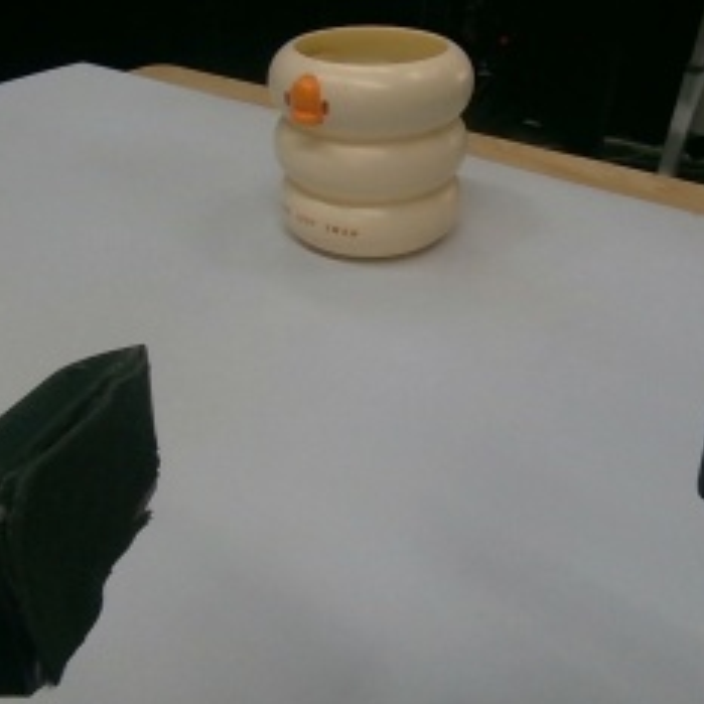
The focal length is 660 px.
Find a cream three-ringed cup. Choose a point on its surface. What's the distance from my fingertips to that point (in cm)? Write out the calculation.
Where the fingertips would meet: at (413, 384), depth ≈ 11.2 cm
Cream three-ringed cup: at (373, 140), depth ≈ 30.8 cm
Ahead = object depth - fingertip depth = 30.8 - 11.2 = 19.6 cm
Right of the fingertips ≈ -0.3 cm
Down from the fingertips ≈ -10.3 cm
Distance = √(ahead² + right² + down²) = √(19.6² + (-0.3)² + (-10.3)²) = 22.1 cm
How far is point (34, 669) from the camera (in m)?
0.064
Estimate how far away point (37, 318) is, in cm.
30.9
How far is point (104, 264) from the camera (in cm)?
34.9
